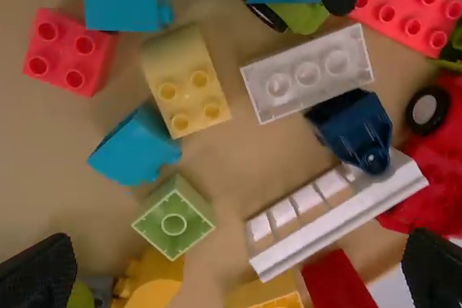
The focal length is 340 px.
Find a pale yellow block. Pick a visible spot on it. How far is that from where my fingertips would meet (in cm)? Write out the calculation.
Where the fingertips would meet: at (240, 249), depth ≈ 9.5 cm
Pale yellow block: at (185, 78), depth ≈ 16.8 cm
Forward = object depth - fingertip depth = 16.8 - 9.5 = 7.3 cm
Right of the fingertips ≈ -2.7 cm
Down from the fingertips ≈ -5.7 cm
Straight-line distance = sqrt(forward^2 + right^2 + down^2) = sqrt(7.3^2 + (-2.7)^2 + (-5.7)^2) = 9.6 cm
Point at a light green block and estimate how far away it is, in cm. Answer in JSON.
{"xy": [174, 218], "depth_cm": 18.9}
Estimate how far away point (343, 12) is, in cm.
12.5
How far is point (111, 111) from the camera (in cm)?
18.9
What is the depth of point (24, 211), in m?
0.201
